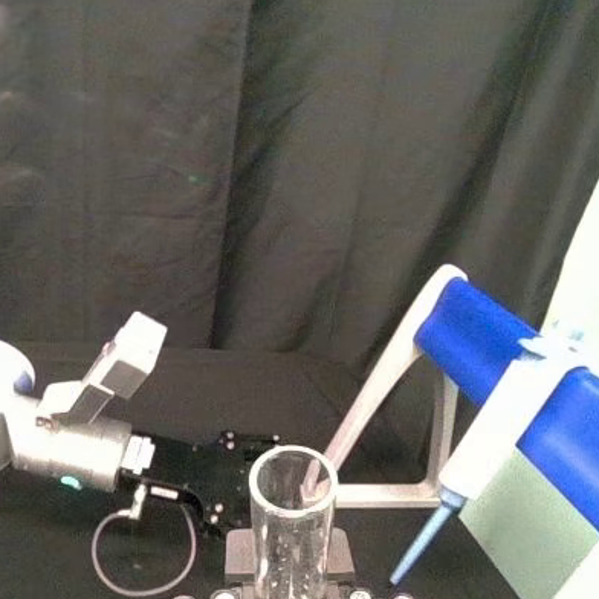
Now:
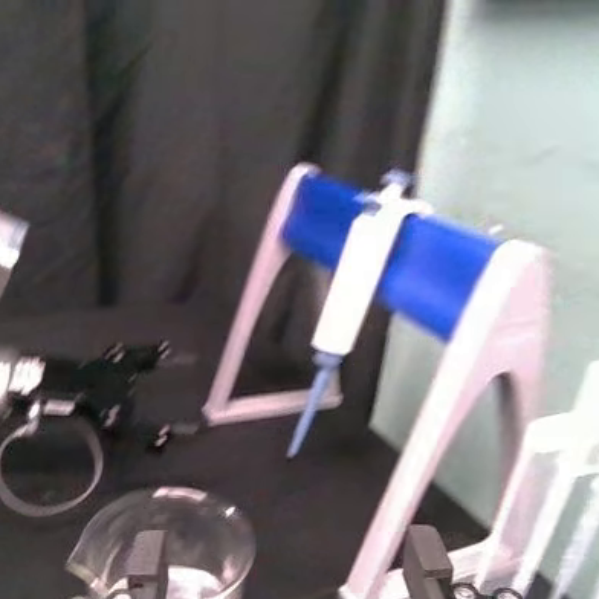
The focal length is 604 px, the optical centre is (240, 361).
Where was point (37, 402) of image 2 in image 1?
[144, 484]
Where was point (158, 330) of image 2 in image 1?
[266, 387]
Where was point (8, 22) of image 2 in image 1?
[170, 68]
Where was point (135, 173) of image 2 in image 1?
[266, 223]
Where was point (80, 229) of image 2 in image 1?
[203, 272]
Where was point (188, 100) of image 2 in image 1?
[333, 157]
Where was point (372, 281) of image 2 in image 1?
[516, 431]
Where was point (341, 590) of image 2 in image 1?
out of view
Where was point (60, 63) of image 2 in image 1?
[213, 111]
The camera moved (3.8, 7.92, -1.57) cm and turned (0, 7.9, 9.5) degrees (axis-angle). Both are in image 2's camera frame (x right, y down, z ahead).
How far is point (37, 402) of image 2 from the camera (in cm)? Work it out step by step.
Same point in image 1: (144, 484)
Lens distortion: small
With the camera's turn undone = (144, 484) rotated by (0, -7.9, -9.5) degrees = (79, 509)
Parallax in y = 509 - 402 = 107 px
Pixels from centre = 509 - 361 = 148 px
Depth = (focal length · move down - pixels from centre · move ahead) / parallax = (604 · 7.92 - 148 · (-1.57)) / 107 = (4783.68 - (-232.36)) / 107 = 5016.04 / 107 = 46.9 cm
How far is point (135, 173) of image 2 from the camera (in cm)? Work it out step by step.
Same point in image 1: (266, 223)
Lens distortion: small
With the camera's turn undone = (266, 223) rotated by (0, -7.9, -9.5) degrees = (160, 227)
Parallax in y = 227 - 173 = 54 px
Pixels from centre = 227 - 361 = -134 px
Depth = (focal length · move down - pixels from centre · move ahead) / parallax = (604 · 7.92 - (-134) · (-1.57)) / 54 = (4783.68 - 210.38) / 54 = 4573.3 / 54 = 84.7 cm
